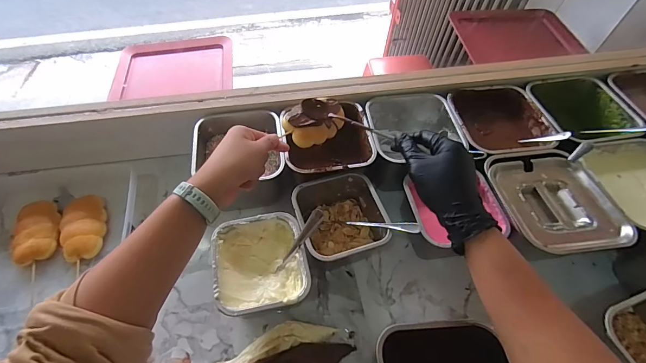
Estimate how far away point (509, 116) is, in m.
0.535
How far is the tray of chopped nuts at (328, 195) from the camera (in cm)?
50.9
